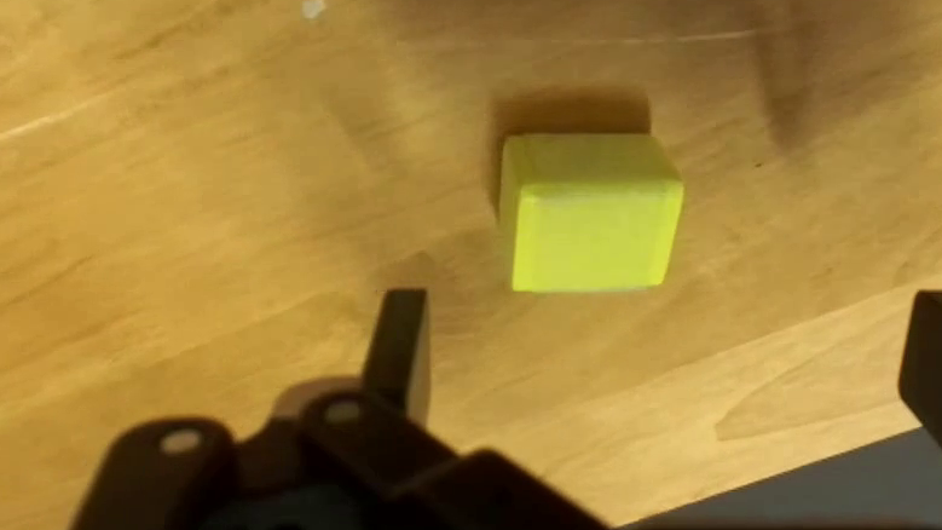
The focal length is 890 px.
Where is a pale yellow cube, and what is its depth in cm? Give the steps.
Position in the image: (596, 231)
Opposite edges: (590, 130), (590, 292)
Apparent size = 292 - 130 = 162 px
Physical size ≈ 3.6 cm
Distance from the camera = focal length · physical size / apparent size = 890 · 3.6 / 162 = 19.8 cm
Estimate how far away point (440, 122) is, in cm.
19.4
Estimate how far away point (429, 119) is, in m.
0.193
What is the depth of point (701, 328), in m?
0.246
